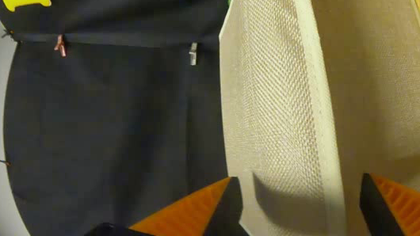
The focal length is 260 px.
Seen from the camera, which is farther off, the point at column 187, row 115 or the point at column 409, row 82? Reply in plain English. The point at column 187, row 115 lies farther out.
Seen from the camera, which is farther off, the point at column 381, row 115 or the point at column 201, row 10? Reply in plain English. The point at column 201, row 10 lies farther out.
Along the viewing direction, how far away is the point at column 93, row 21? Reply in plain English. Roughly 1147 millimeters from the viewpoint.
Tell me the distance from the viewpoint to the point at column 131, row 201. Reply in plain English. About 1109 millimeters.
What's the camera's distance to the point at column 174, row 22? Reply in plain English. About 1156 millimeters.
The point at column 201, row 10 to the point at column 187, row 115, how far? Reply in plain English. It's about 542 millimeters.
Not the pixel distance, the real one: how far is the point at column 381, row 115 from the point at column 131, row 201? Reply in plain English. 1163 millimeters or so.
